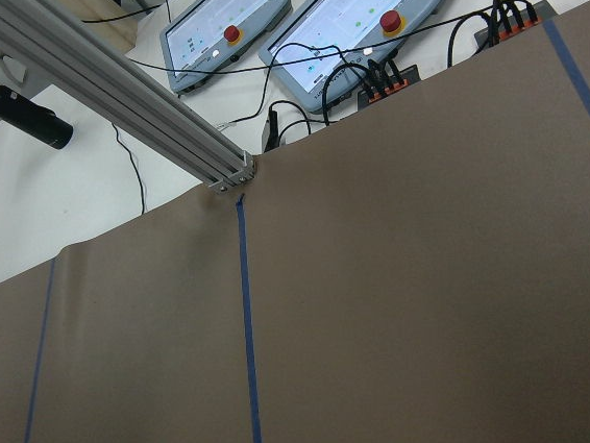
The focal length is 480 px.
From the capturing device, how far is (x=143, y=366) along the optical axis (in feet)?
2.02

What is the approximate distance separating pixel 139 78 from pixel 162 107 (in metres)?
0.04

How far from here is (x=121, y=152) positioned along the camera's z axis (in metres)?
1.03

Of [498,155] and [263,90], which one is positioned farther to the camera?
[263,90]

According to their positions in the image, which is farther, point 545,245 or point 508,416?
point 545,245

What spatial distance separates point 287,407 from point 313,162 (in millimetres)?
281

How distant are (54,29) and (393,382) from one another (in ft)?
1.42

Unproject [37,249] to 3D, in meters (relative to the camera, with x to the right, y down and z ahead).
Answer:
(-0.574, 0.063, 1.067)

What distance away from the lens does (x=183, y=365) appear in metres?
0.58

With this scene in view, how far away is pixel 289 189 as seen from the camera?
59.6 centimetres

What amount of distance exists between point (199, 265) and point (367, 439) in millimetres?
303

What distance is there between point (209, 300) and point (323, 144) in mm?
240

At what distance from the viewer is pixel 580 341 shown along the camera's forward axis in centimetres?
38.0

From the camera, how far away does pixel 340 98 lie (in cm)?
72.3

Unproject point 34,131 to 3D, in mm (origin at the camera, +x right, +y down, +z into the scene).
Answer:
(-613, -211, 1123)

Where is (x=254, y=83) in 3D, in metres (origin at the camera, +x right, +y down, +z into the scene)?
(-0.073, -0.251, 0.873)

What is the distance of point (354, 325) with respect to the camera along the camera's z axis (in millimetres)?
484

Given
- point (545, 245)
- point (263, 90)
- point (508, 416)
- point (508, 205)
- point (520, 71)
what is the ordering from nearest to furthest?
point (508, 416), point (545, 245), point (508, 205), point (520, 71), point (263, 90)

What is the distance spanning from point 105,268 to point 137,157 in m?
0.33

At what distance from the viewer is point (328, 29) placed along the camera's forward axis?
77.6 centimetres

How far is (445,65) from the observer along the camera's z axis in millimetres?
663

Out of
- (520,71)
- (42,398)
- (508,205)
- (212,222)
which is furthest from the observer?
(42,398)

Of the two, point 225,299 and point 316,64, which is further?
point 316,64
